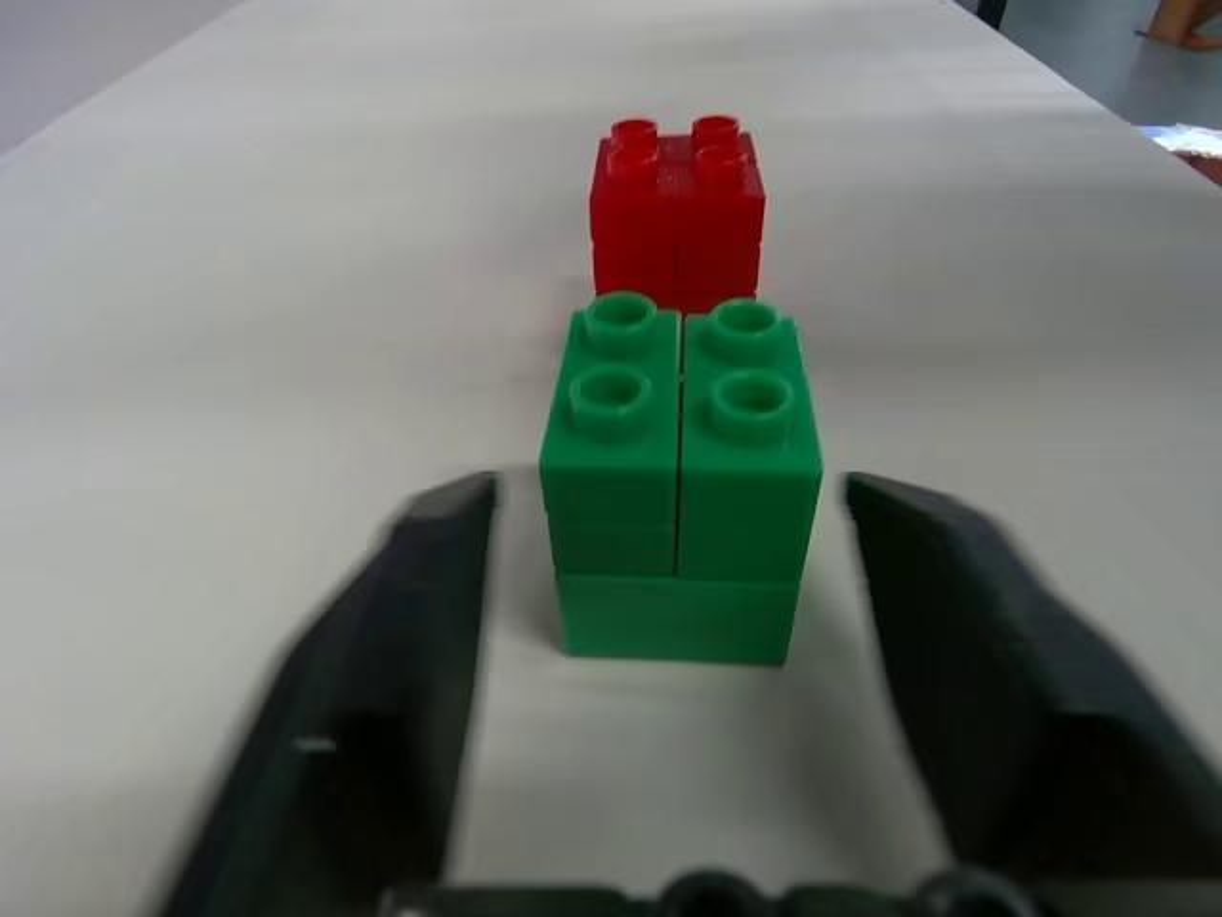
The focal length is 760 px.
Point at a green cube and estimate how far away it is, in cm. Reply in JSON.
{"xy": [753, 463], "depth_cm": 8.6}
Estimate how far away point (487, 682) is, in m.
0.102
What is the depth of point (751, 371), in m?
0.093
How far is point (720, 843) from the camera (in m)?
0.085
